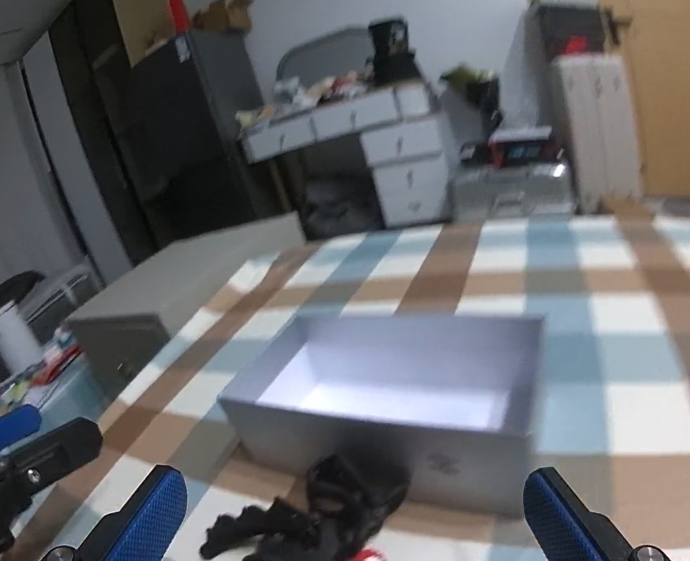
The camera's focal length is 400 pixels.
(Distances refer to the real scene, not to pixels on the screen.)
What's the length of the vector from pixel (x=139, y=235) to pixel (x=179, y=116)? I get 101.3 centimetres.
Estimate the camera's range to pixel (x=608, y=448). That's 18.0 centimetres.
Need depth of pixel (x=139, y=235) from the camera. 259.8 centimetres or so.
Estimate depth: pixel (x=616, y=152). Estimated at 128.0 centimetres.
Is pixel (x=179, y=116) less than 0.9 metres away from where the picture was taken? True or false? false
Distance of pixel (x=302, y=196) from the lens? It's roughly 224.4 centimetres from the lens.
